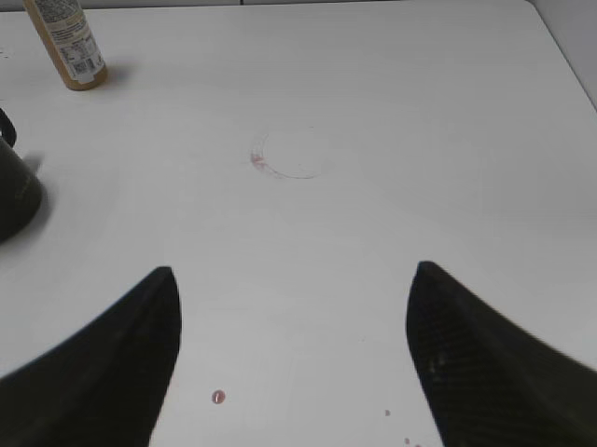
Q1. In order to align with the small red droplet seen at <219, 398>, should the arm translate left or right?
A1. Left, that's it.

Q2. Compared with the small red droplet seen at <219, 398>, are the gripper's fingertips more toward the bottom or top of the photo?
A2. The gripper's fingertips are nearer the top of the photo than the small red droplet seen at <219, 398>.

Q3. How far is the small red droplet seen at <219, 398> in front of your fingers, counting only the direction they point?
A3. Close to 13.1 cm.

